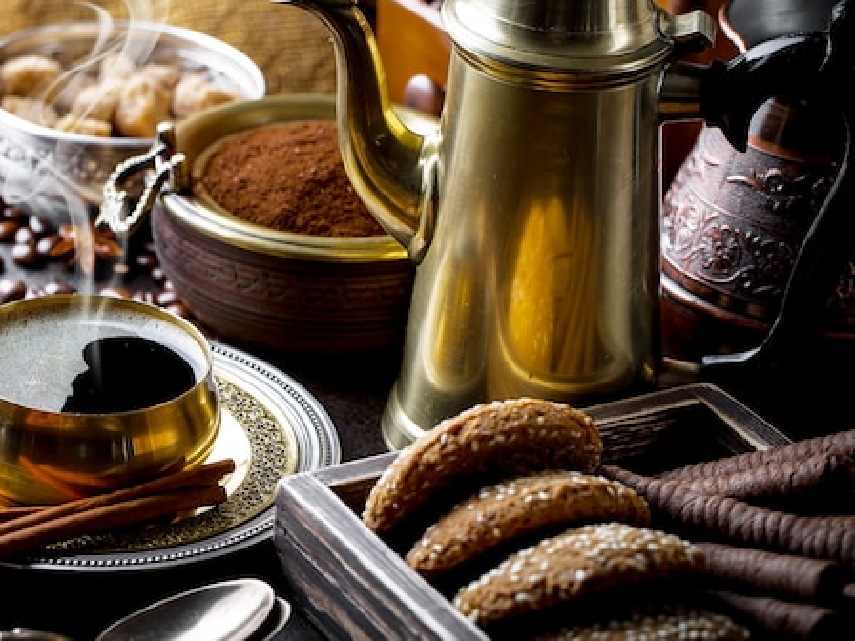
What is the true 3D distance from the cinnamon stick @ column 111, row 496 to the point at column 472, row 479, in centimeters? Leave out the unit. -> 10.0
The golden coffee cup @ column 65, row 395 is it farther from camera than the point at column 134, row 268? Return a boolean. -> False
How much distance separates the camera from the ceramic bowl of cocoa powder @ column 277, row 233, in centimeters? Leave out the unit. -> 71.8
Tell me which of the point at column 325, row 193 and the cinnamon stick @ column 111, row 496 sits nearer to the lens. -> cinnamon stick @ column 111, row 496
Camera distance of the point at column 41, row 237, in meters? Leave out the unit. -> 0.833
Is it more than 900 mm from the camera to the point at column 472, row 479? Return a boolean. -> False
